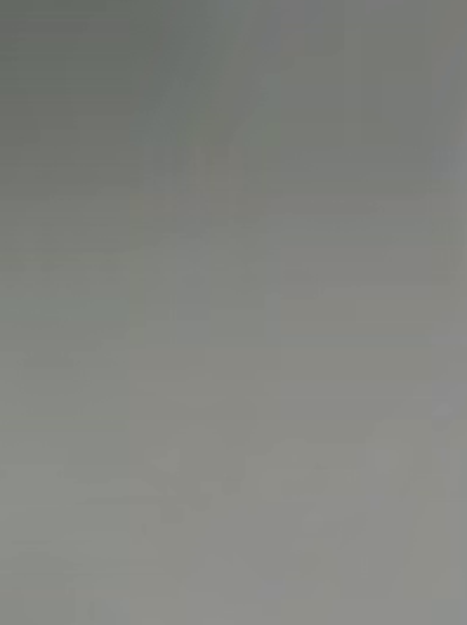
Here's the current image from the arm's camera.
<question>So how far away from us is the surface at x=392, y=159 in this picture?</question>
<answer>249 millimetres from the camera.</answer>
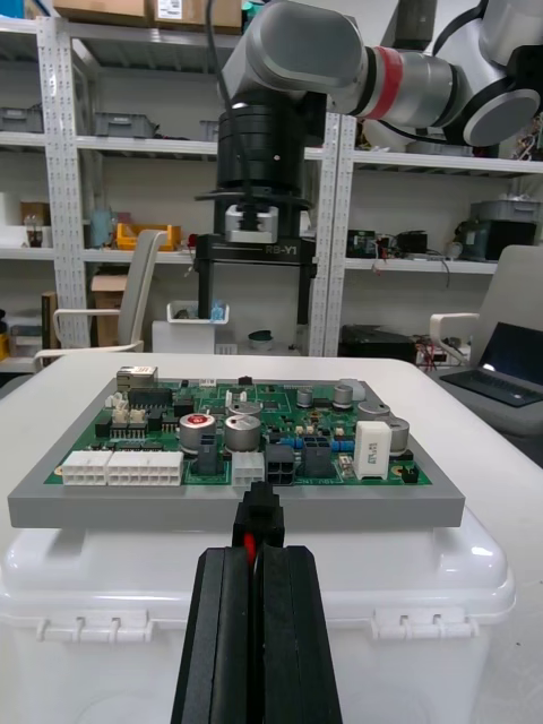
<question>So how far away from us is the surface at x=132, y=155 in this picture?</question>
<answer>2635 millimetres from the camera.</answer>
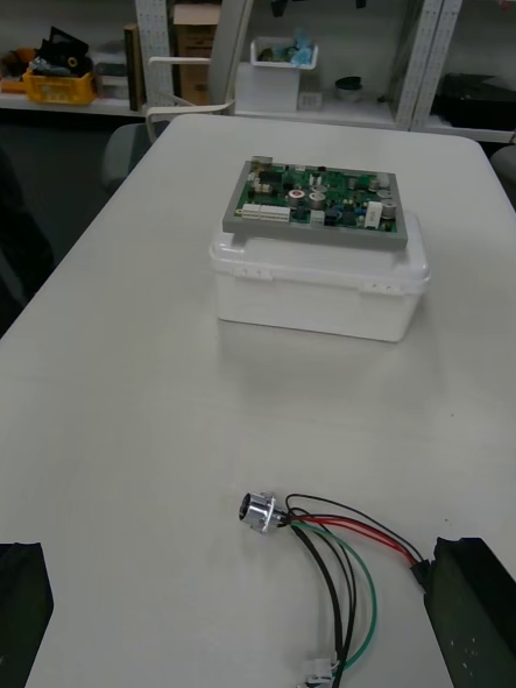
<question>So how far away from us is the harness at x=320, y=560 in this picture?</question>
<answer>376 millimetres from the camera.</answer>
